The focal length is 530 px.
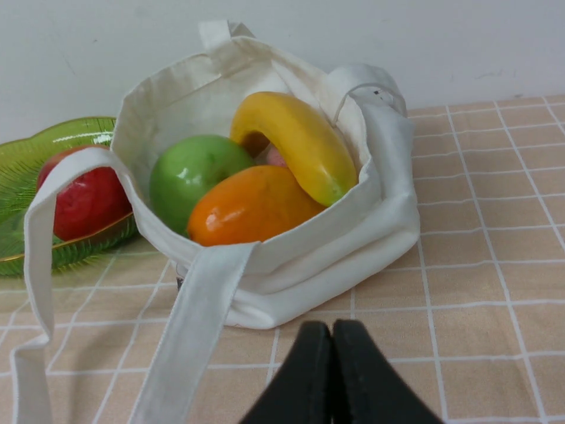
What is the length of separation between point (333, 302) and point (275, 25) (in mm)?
312

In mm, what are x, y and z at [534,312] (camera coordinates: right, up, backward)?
(154, -62, -318)

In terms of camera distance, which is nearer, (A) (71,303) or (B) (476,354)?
(B) (476,354)

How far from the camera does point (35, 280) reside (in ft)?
1.082

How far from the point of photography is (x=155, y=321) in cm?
37.1

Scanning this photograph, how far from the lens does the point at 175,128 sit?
0.443 meters

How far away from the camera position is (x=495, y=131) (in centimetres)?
51.3

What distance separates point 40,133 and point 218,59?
0.868ft

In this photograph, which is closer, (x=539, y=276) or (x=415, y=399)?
(x=415, y=399)

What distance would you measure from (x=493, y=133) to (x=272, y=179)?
278mm

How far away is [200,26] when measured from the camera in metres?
0.436

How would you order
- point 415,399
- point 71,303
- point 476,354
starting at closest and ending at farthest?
point 415,399 < point 476,354 < point 71,303

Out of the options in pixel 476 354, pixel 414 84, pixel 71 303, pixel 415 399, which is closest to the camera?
pixel 415 399

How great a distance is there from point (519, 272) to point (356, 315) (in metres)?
0.114

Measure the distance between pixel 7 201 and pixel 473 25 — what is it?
19.32 inches

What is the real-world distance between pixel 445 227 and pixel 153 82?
252mm

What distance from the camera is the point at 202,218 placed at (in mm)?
332

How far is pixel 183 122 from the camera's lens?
446 mm

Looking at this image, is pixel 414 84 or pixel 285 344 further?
pixel 414 84

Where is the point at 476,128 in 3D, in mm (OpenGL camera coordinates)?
(193, 84, -524)

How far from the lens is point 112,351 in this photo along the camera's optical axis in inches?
13.91

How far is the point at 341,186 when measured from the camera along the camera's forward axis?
0.316 meters

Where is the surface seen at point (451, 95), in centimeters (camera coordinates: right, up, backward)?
(18.2, 12.6, -57.0)
